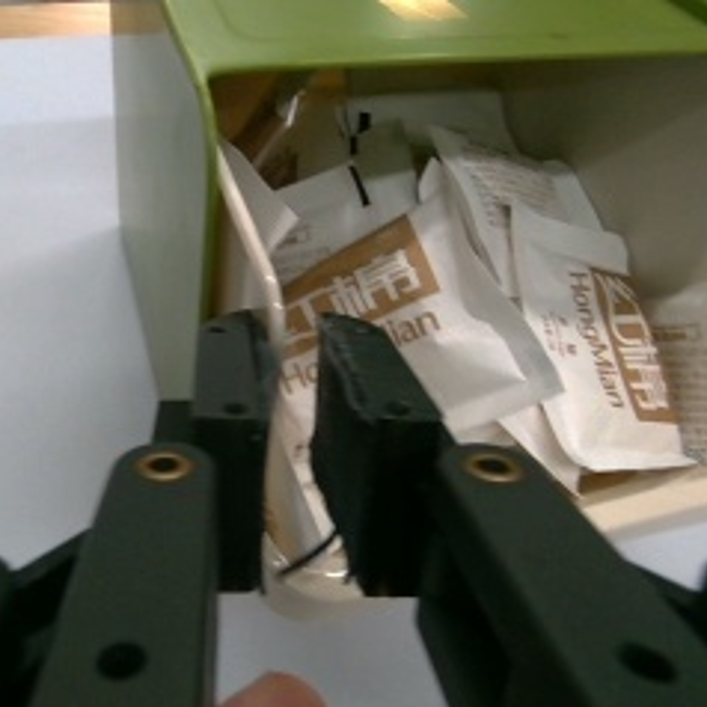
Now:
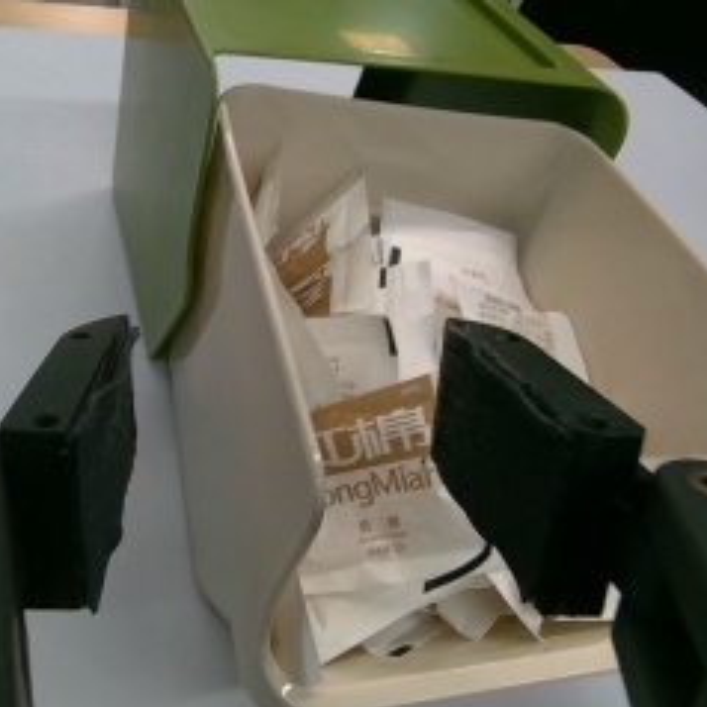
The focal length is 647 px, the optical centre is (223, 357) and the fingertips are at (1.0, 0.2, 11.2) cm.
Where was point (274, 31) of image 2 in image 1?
[298, 25]
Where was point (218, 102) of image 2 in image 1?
[214, 143]
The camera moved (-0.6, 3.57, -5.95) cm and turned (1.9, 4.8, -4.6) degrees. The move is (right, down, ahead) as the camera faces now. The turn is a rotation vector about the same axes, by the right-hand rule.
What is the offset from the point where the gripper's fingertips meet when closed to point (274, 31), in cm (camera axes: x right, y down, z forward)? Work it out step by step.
Same point in image 1: (298, 25)
Lens distortion: small
With the camera's turn undone = (298, 25) rotated by (-1.9, -4.8, 4.6) degrees = (268, 59)
Disparity in y = 59 - 31 = 28 px
Pixels from centre = 59 - 357 = -298 px
Depth = (focal length * move down - pixels from centre * move ahead) / disparity = (647 * 3.57 - (-298) * (-5.95)) / 28 = (2309.79 - 1773.1) / 28 = 536.69 / 28 = 19.2 cm
Right of the camera = (x - centre x) * depth / focal length = (274 - 223) * 19.2 / 647 = 1.5 cm
Down from the camera = (y - centre y) * depth / focal length = (31 - 357) * 19.2 / 647 = -9.7 cm
Offset = (right, down, depth) - fingertips = (1.5, -9.7, 19.2) - (1.0, 0.2, 11.2) = (0.5, -9.9, 8.0) cm
Would closing now pinch that exact spot? no
